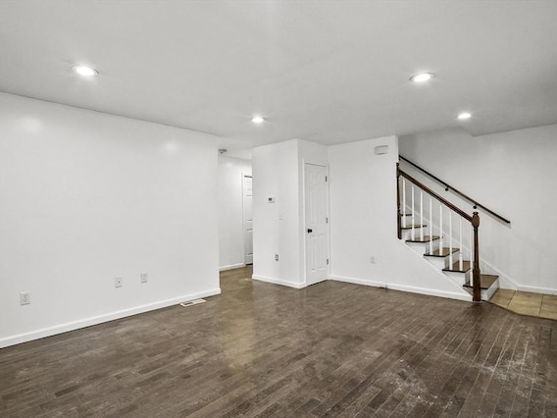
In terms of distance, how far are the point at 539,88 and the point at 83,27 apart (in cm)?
423

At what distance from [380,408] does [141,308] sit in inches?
124

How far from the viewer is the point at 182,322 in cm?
368

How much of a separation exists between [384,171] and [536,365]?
3298 mm

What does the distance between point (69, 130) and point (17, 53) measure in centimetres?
127

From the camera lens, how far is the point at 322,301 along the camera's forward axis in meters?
4.52

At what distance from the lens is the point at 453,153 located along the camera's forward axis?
5.60 meters

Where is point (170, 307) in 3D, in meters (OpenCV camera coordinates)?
(-1.51, 1.37, 4.24)

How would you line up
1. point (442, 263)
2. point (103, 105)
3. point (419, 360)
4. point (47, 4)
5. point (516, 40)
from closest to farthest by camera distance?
1. point (47, 4)
2. point (516, 40)
3. point (419, 360)
4. point (103, 105)
5. point (442, 263)

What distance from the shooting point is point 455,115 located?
166 inches

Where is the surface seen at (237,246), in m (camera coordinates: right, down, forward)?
(-0.96, 0.88, 7.19)

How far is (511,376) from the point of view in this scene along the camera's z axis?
2528mm

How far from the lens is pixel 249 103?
3.53 metres

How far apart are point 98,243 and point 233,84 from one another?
8.14ft

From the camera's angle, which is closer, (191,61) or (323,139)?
(191,61)

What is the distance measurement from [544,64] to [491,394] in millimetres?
2718

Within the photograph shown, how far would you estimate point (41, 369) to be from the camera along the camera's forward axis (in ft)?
8.46

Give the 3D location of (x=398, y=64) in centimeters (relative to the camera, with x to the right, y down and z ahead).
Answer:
(101, -122, 266)

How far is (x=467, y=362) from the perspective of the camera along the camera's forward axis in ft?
9.01

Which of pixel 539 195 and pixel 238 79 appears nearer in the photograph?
pixel 238 79

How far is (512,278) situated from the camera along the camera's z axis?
5194 millimetres

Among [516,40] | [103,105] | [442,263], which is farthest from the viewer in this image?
[442,263]
